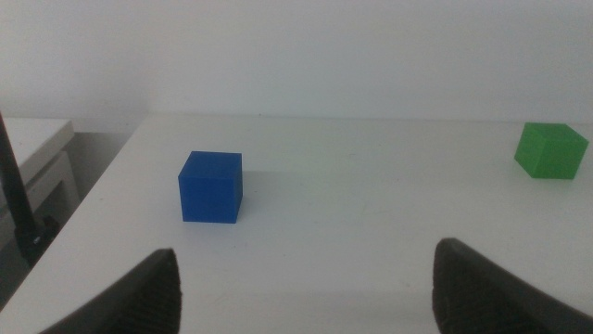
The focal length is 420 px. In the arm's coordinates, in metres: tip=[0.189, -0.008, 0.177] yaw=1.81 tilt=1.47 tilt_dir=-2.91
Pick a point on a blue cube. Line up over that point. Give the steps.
Blue cube: at (210, 186)
Going straight down, the gripper lands: below the image
Offset right in the image ≈ -0.078 m
Offset up in the image ≈ 0.245 m
Image right, in the arm's axes = (cos(yaw), sin(yaw)) = (cos(1.81), sin(1.81)) = (-0.237, 0.972)
Image up, in the arm's axes = (-sin(yaw), cos(yaw)) = (-0.972, -0.237)
Move = offset right × image right + offset up × image up = -0.078 × (-0.237, 0.972) + 0.245 × (-0.972, -0.237) = (-0.220, -0.134) m
New position = tip + move = (0.189, -0.008) + (-0.220, -0.134) = (-0.031, -0.142) m
Length of the move = √((-0.220)² + (-0.134)²) = 0.258 m
Lined up before the move (within 0.02 m)? 0.258 ≥ 0.02, so no
